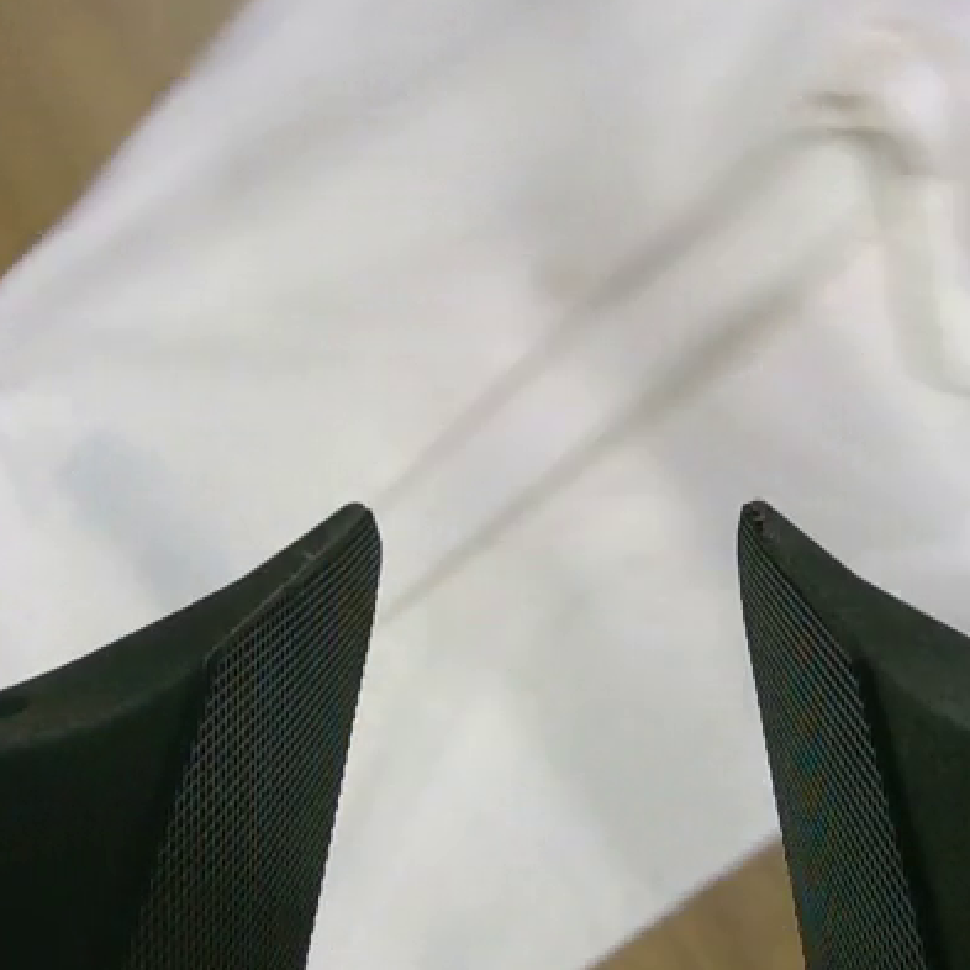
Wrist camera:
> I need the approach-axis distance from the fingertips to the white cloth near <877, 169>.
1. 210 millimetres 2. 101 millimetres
2
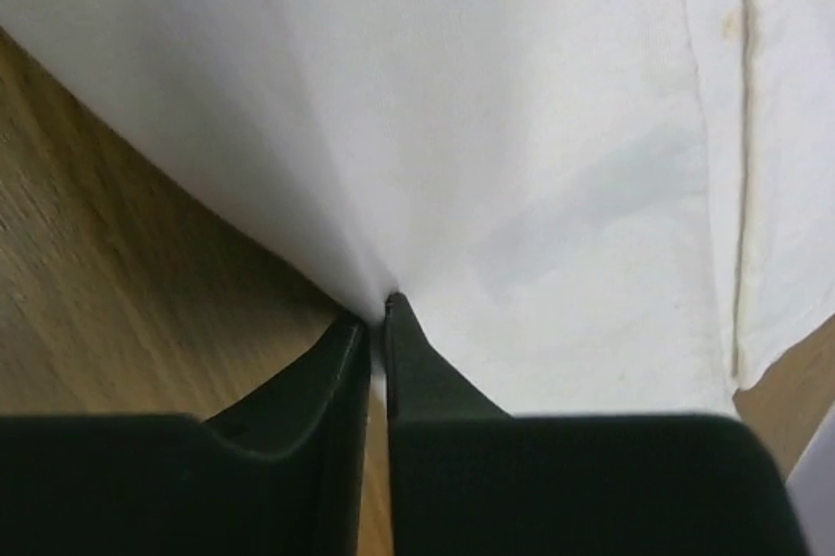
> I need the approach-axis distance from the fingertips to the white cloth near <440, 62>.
19 millimetres.
